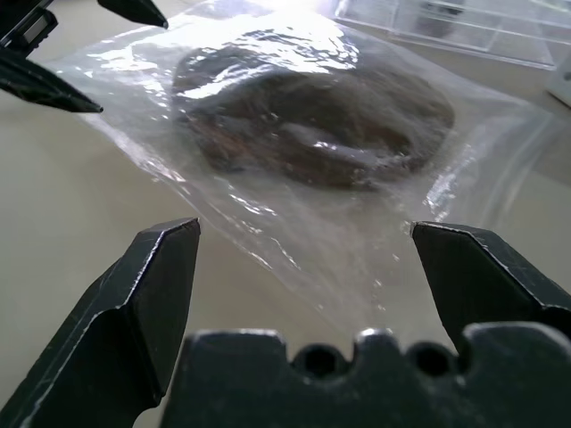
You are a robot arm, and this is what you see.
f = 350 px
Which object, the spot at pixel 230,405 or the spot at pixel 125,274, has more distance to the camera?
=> the spot at pixel 125,274
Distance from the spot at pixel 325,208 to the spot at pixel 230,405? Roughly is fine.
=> 18 cm
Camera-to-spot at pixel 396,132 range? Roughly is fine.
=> 26 cm
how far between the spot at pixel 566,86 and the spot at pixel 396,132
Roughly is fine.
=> 17 cm
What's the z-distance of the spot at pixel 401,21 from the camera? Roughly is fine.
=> 37 cm
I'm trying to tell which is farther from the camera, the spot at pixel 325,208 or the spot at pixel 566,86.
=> the spot at pixel 566,86
